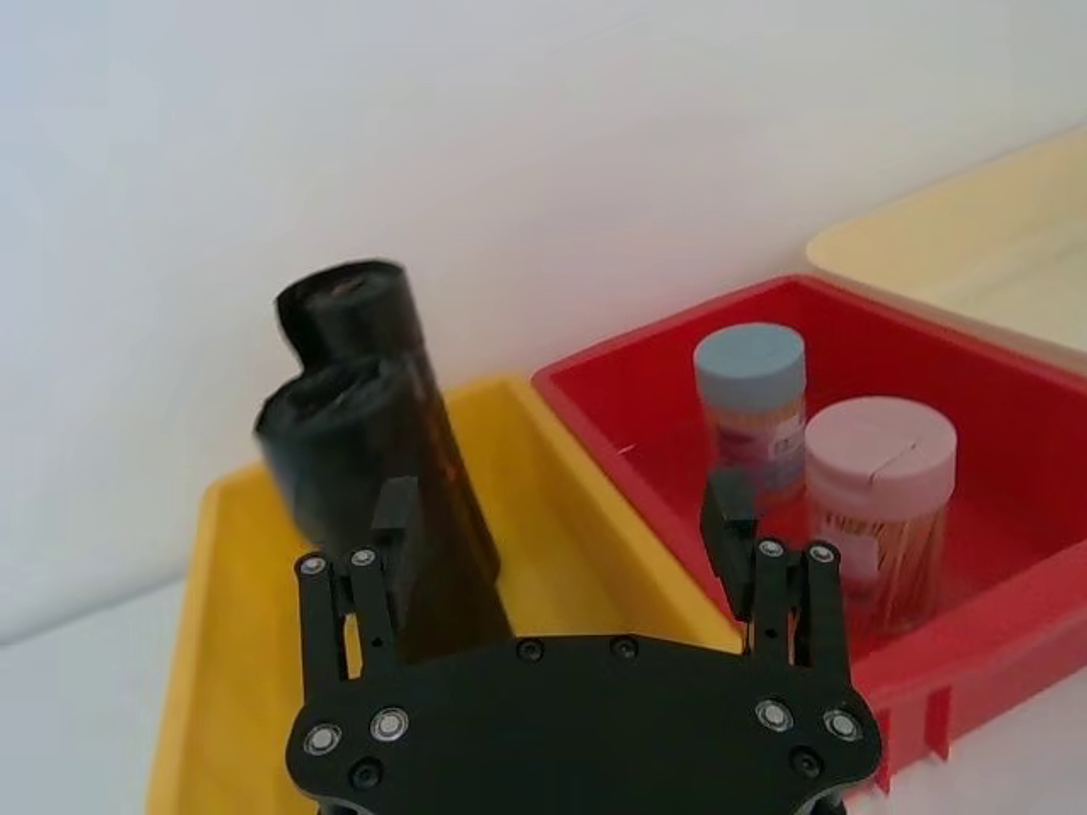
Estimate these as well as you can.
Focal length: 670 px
Quick question, how long is the pink-lidded jar at pixel (x=880, y=450)?
Answer: It measures roughly 9.2 cm.
